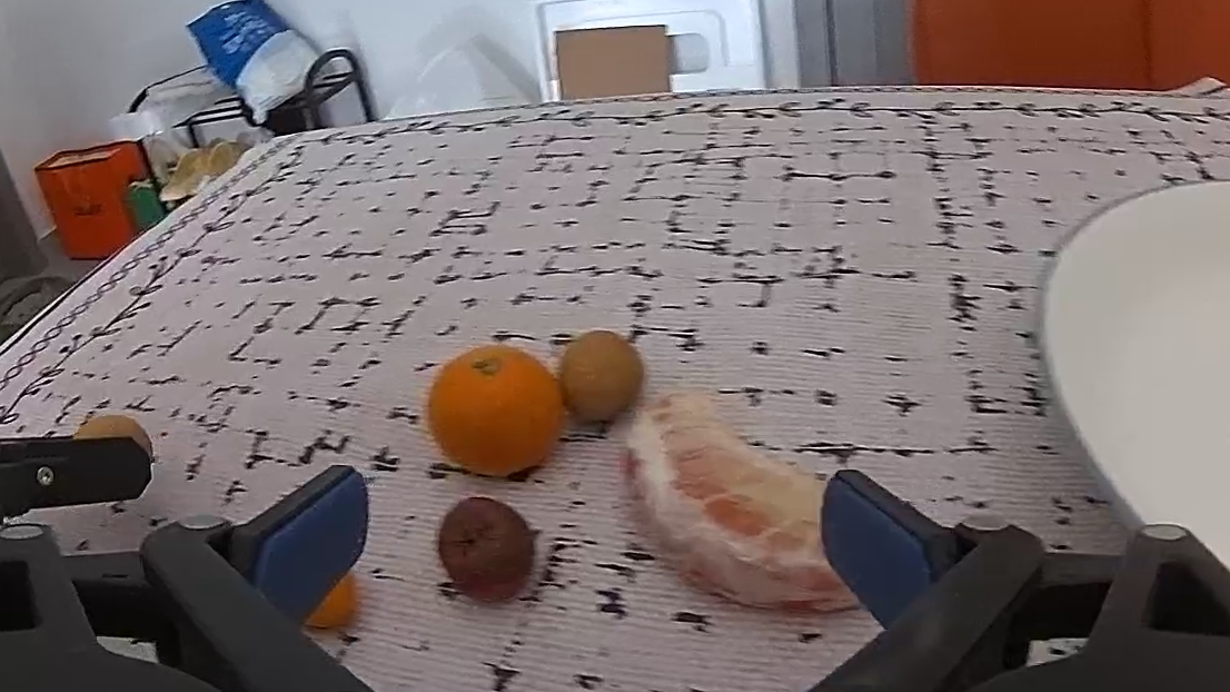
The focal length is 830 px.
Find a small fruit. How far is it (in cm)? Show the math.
Pixel: (497, 399)
Endpoints: (432, 433), (558, 388)
Span in the image = √((558 − 432)² + (433 − 388)²) = 134 px
Actual span ≈ 3.8 cm
Distance = focal length × actual span ÷ span in the image = 830 × 3.8 ÷ 134 = 23.5 cm
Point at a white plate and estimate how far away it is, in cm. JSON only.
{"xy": [1201, 314], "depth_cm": 21.4}
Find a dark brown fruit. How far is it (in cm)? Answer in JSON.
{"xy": [485, 541], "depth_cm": 19.1}
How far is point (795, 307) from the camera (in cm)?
27.6
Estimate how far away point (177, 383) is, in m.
0.298
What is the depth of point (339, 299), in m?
0.335
